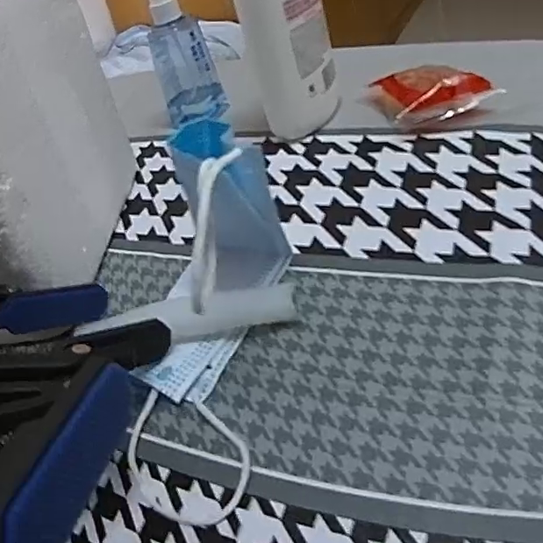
The red snack packet located at (426, 93) length (centimetres)? Tell me briefly.
=> Looks like 7 centimetres.
Where along the depth axis is the red snack packet located at (426, 93), counting from the camera (centimetres)? Tell me briefly.
=> Maybe 33 centimetres.
